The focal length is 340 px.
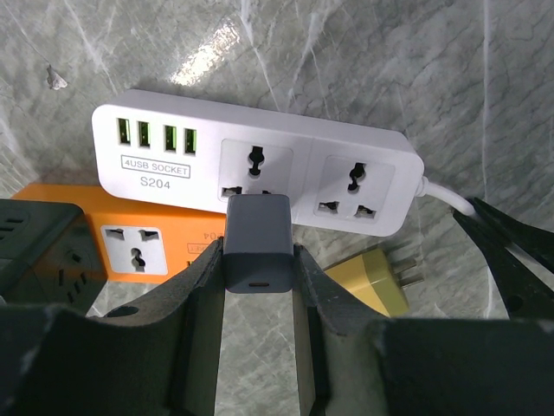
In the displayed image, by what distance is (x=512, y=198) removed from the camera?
0.658 ft

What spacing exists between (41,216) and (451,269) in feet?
0.80

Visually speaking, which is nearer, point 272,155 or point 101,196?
point 272,155

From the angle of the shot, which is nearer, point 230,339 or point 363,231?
point 363,231

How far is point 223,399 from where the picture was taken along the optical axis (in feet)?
1.05

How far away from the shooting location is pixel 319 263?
231mm

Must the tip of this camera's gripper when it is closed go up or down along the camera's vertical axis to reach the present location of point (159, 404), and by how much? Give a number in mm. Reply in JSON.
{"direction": "down", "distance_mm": 22}

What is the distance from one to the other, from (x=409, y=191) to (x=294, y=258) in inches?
2.88

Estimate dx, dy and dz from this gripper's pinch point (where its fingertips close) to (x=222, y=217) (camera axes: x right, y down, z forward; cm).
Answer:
(-2.3, -1.4, 3.2)

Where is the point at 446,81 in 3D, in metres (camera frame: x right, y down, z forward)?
(0.086, -0.065, 0.169)

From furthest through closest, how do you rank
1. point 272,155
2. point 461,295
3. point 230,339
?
point 230,339 → point 461,295 → point 272,155

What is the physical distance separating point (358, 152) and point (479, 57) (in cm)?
7.7

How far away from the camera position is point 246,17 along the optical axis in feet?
0.52

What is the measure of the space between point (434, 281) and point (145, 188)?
198mm

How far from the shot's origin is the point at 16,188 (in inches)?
8.30

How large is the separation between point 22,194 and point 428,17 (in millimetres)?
236

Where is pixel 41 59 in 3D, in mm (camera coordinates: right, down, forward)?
(-120, -77, 171)

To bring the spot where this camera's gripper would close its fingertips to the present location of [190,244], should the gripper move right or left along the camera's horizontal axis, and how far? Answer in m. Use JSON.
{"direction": "left", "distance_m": 0.042}

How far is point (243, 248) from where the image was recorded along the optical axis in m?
0.13

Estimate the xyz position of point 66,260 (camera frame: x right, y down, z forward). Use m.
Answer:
(-0.102, 0.024, 0.163)

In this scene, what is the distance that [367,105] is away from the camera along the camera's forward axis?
177 mm

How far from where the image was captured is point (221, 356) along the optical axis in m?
0.29

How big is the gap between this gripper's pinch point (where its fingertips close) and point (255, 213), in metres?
0.02

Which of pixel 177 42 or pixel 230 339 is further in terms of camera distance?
pixel 230 339

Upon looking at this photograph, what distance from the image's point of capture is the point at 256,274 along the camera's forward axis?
0.440 ft

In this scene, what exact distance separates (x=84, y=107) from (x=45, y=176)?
56mm

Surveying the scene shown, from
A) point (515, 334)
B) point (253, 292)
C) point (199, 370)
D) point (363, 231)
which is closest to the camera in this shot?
point (515, 334)
